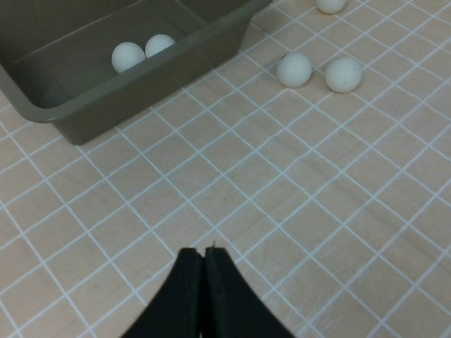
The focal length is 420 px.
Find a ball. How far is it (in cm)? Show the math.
Pixel: (343, 71)
Opposite edges: (325, 74), (361, 74)
Size in pixels = 361 - 325 = 36 px
Real size ≈ 3.9 cm
Depth = focal length * real size / size in pixels = 420 * 3.9 / 36 = 45.5 cm
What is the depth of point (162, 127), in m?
0.478
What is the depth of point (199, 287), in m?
0.093
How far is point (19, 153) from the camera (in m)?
0.463
